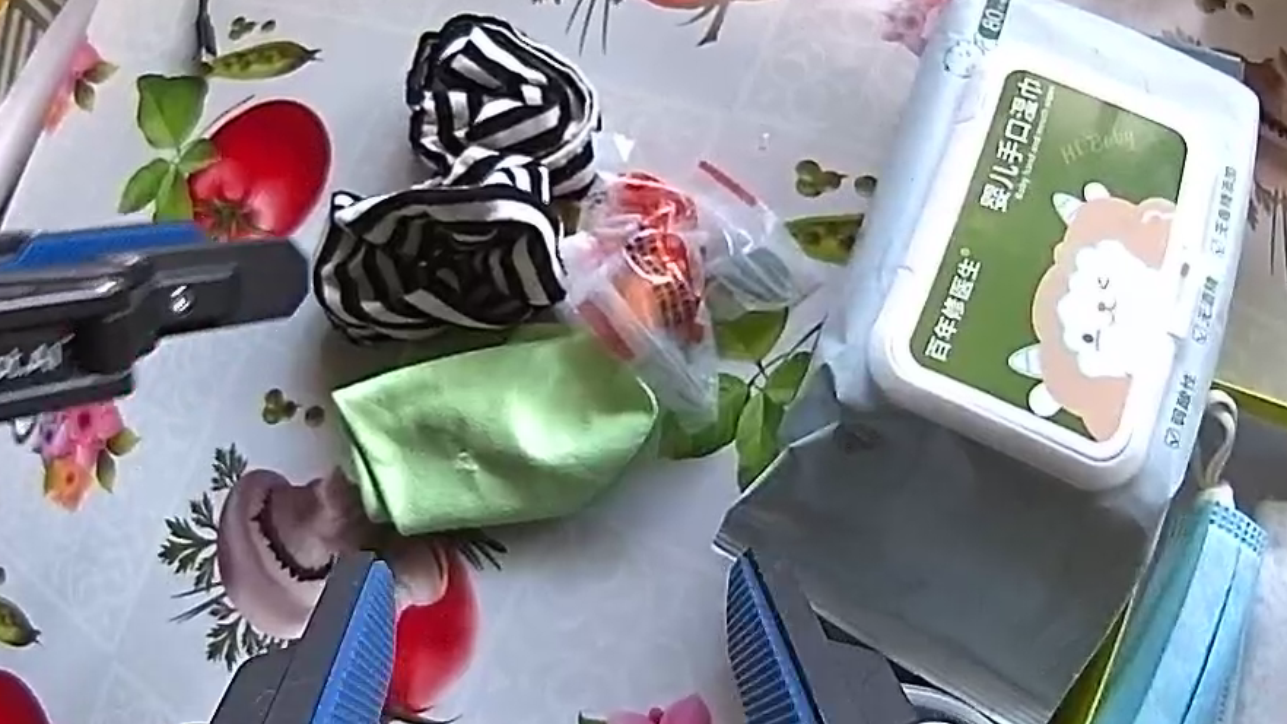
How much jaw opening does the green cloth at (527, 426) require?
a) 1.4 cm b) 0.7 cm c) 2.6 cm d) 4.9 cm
d
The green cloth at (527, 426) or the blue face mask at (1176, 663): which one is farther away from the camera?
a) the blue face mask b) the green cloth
b
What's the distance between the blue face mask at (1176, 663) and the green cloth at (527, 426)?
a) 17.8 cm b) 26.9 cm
a
